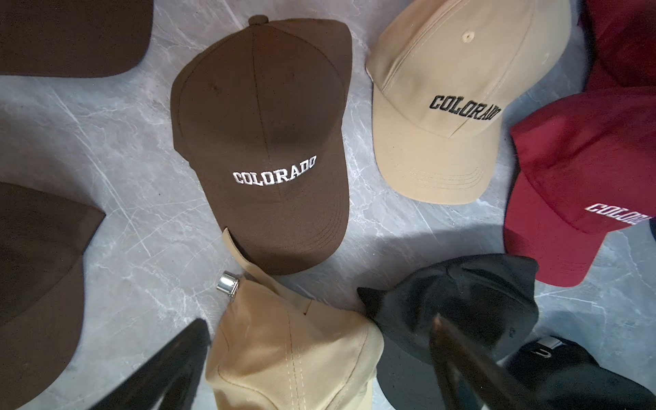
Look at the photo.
gripper move toward the beige cap at <459, 56> ... right: 127 millimetres, up: 104 millimetres, forward: 181 millimetres
the black cap at <477, 289> along-axis offset from the gripper tips ... 122 millimetres
the black cap at <477, 289> horizontal side vs hand ... right
